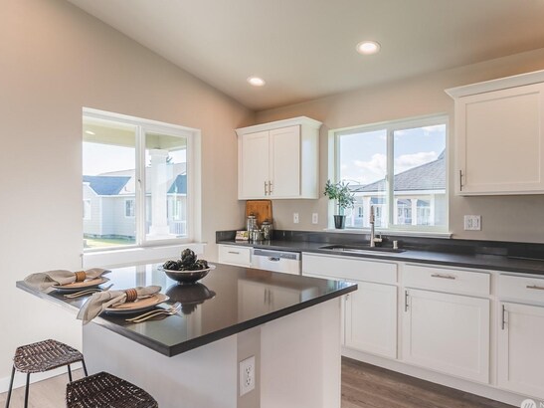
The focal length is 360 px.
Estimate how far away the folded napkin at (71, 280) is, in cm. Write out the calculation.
Opposite edges: (23, 280), (103, 277)
Physical size ≈ 36.1 cm
Size in the image = √((103 − 23)² + (280 − 277)²) = 80 px
Depth = focal length × physical size ÷ size in the image = 360 × 36.1 ÷ 80 = 162.4 cm
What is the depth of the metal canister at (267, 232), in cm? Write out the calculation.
Opposite edges: (266, 220), (266, 240)
Physical size ≈ 22.9 cm
Size in the image = 240 − 220 = 20 px
Depth = focal length × physical size ÷ size in the image = 360 × 22.9 ÷ 20 = 412.2 cm
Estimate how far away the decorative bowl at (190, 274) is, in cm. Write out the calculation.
Opposite edges: (159, 269), (215, 267)
Physical size ≈ 26.7 cm
Size in the image = √((215 − 159)² + (269 − 267)²) = 56 px
Depth = focal length × physical size ÷ size in the image = 360 × 26.7 ÷ 56 = 171.6 cm
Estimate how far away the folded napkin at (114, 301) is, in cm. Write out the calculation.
Opposite edges: (77, 319), (158, 286)
Physical size ≈ 29.9 cm
Size in the image = √((158 − 77)² + (319 − 286)²) = 87 px
Depth = focal length × physical size ÷ size in the image = 360 × 29.9 ÷ 87 = 123.7 cm
